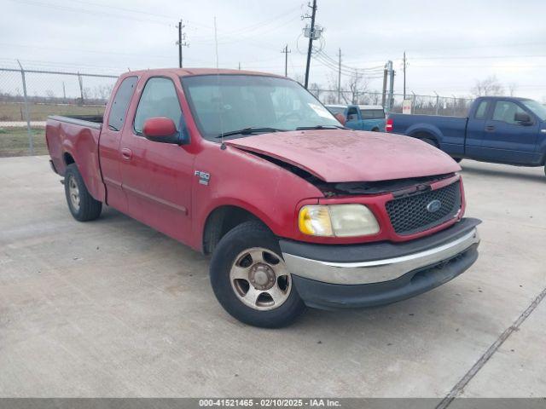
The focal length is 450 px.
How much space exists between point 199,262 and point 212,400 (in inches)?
82.9

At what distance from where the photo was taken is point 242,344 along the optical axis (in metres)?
3.04

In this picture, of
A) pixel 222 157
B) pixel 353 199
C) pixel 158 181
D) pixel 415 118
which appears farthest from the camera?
pixel 415 118

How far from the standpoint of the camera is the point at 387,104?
27328 millimetres

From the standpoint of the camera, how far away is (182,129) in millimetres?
3740

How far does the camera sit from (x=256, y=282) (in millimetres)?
3199

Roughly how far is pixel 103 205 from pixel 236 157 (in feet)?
13.3

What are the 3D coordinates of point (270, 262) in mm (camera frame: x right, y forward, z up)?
(-21, 3166, -409)

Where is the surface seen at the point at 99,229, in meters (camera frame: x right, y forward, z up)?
(-2.14, 5.59, -0.31)

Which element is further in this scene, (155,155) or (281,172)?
(155,155)

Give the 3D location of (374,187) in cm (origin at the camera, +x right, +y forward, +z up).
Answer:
(65, 289, 11)

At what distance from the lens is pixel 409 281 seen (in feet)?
9.27

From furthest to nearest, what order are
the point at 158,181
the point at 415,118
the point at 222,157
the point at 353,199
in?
the point at 415,118 > the point at 158,181 > the point at 222,157 > the point at 353,199

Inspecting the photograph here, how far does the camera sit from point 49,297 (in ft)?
12.1

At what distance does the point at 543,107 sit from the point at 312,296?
9796mm

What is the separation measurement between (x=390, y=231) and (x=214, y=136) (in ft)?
5.26

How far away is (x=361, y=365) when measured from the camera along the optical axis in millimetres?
2824

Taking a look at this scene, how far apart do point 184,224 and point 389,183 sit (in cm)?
175

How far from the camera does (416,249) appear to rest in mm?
2869

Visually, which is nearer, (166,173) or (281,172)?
(281,172)

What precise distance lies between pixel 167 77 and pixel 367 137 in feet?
6.22

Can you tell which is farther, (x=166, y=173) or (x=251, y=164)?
(x=166, y=173)

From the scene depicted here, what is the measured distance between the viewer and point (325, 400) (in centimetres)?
251
